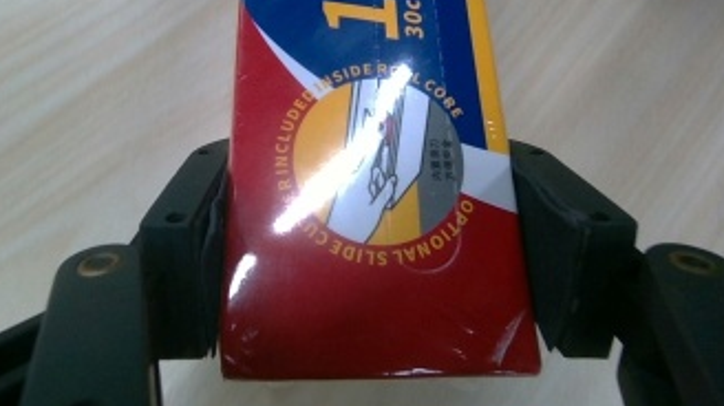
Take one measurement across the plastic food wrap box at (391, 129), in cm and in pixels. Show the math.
Actual span ≈ 4.8 cm
Opposite edges: (232, 129), (504, 129)
Span in pixels = 504 - 232 = 272 px
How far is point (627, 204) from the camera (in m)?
0.146
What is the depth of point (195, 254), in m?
0.070
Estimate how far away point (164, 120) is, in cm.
14.1
